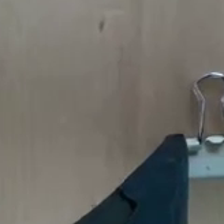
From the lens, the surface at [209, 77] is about 90 mm away.
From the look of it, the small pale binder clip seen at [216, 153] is 94 mm from the camera.
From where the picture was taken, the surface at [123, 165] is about 102 mm away.
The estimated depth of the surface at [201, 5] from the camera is 87 mm.
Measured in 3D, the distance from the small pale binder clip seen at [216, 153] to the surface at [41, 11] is 48 mm.
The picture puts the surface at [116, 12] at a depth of 90 mm.
